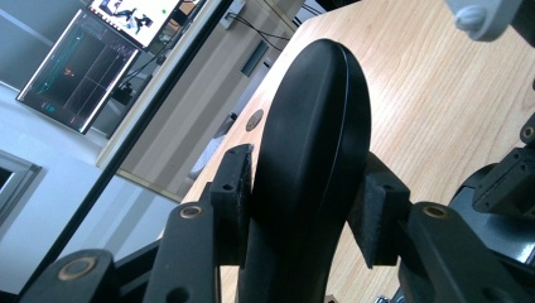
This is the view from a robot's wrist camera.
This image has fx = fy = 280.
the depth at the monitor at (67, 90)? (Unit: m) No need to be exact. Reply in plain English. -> The monitor at (67, 90) sits 1.59 meters from the camera.
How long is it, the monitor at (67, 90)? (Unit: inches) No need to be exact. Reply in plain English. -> End to end, the monitor at (67, 90) spans about 24 inches.
